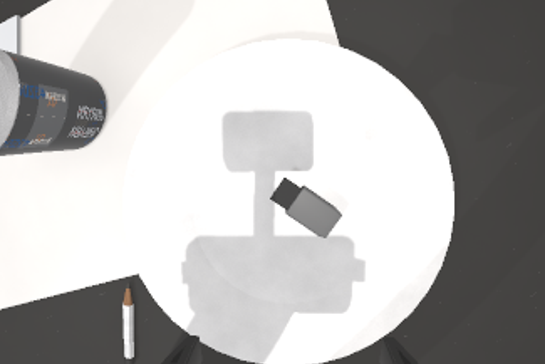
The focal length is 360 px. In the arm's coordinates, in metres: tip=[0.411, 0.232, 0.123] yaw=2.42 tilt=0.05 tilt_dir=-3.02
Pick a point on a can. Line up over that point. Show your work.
Can: pixel (24, 106)
Spot straight below the gripper: (286, 252)
Gap right in the picture ~ -0.150 m
Gap up in the picture ~ 0.114 m
Picture right, in the arm's axes = (cos(yaw), sin(yaw)) = (cos(2.42), sin(2.42)) = (-0.751, 0.661)
Picture up, in the arm's axes = (-sin(yaw), cos(yaw)) = (-0.661, -0.751)
Move = gap right * picture right + gap up * picture up = -0.150 * (-0.751, 0.661) + 0.114 * (-0.661, -0.751) = (0.037, -0.185) m
New position = tip + move = (0.411, 0.232) + (0.037, -0.185) = (0.448, 0.047) m
Distance to move = sqrt(0.037**2 + (-0.185)**2) = 0.189 m
Lined up before moving (within 0.02 m)? 0.189 >= 0.02, so no
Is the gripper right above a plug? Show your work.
Plug: pixel (306, 207)
Spot straight below the gripper: (286, 252)
Gap right in the picture ~ 0.014 m
Gap up in the picture ~ 0.039 m
Picture right, in the arm's axes = (cos(yaw), sin(yaw)) = (cos(2.42), sin(2.42)) = (-0.751, 0.661)
Picture up, in the arm's axes = (-sin(yaw), cos(yaw)) = (-0.661, -0.751)
Move = gap right * picture right + gap up * picture up = 0.014 * (-0.751, 0.661) + 0.039 * (-0.661, -0.751) = (-0.036, -0.020) m
New position = tip + move = (0.411, 0.232) + (-0.036, -0.020) = (0.375, 0.212) m
Distance to move = sqrt((-0.036)**2 + (-0.020)**2) = 0.041 m
Lined up (within 0.02 m)? 0.041 >= 0.02, so no
